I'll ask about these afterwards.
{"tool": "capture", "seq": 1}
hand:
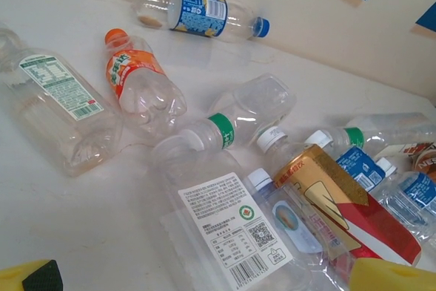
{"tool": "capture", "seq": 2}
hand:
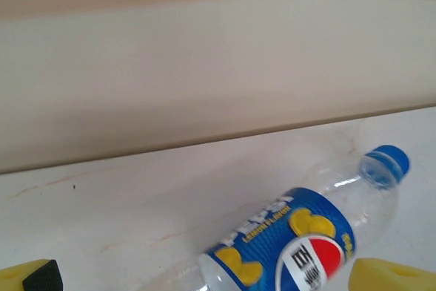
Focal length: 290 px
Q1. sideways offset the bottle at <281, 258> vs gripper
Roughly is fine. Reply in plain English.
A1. Best guess: 41 millimeters to the right.

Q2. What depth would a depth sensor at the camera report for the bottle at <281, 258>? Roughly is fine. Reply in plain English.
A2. The bottle at <281, 258> sits about 151 millimeters away.

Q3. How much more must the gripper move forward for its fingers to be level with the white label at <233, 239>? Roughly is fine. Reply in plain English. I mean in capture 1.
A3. The white label at <233, 239>: 100 millimeters.

